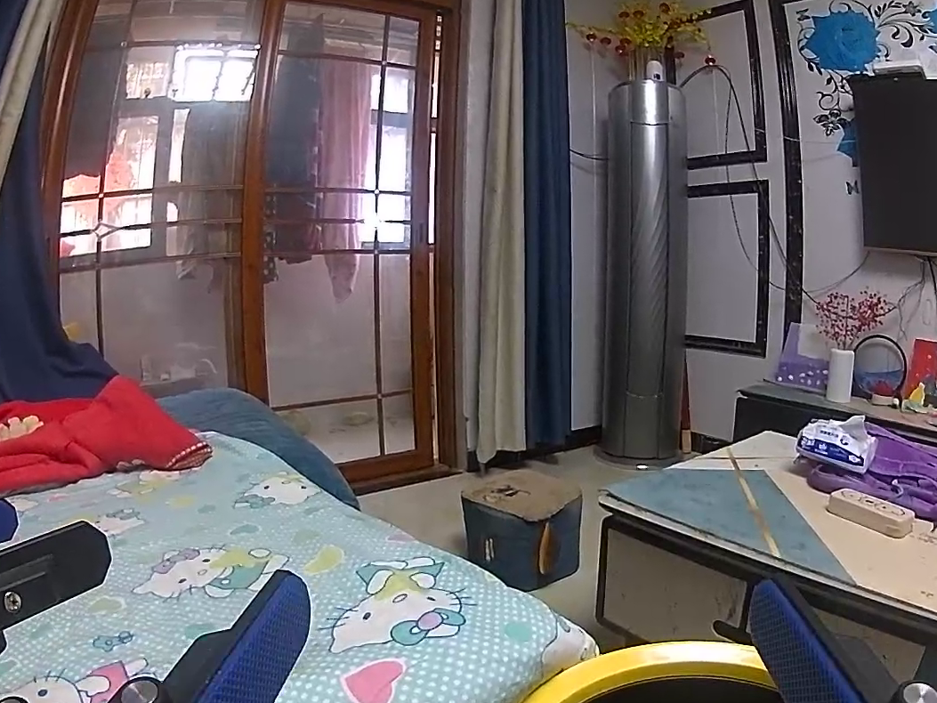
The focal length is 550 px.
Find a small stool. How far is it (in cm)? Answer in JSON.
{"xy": [522, 516], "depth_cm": 136.1}
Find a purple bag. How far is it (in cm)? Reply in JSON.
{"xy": [927, 480], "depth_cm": 82.6}
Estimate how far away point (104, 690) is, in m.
0.212
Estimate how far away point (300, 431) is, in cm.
205.5
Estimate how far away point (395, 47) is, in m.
1.912
